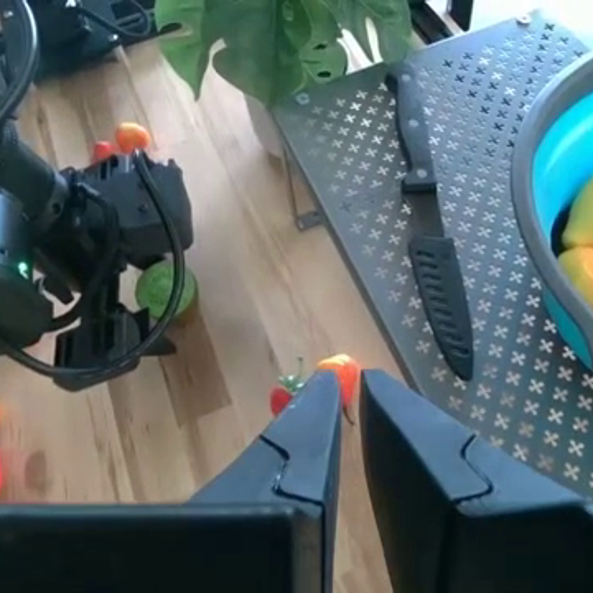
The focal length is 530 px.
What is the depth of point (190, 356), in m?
0.42
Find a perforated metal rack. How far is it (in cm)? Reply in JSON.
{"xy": [531, 404], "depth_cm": 25.0}
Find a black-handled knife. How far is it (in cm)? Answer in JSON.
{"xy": [432, 247], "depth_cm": 28.9}
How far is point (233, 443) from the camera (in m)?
0.39
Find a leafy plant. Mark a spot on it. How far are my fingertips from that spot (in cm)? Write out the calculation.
Where the fingertips would meet: pixel (357, 387), depth ≈ 10.9 cm
Leafy plant: pixel (282, 55), depth ≈ 32.8 cm
Forward = object depth - fingertip depth = 32.8 - 10.9 = 21.9 cm
Right of the fingertips ≈ -2.5 cm
Down from the fingertips ≈ -16.8 cm
Total distance = sqrt(forward^2 + right^2 + down^2) = sqrt(21.9^2 + (-2.5)^2 + (-16.8)^2) = 27.7 cm
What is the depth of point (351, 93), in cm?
35.2
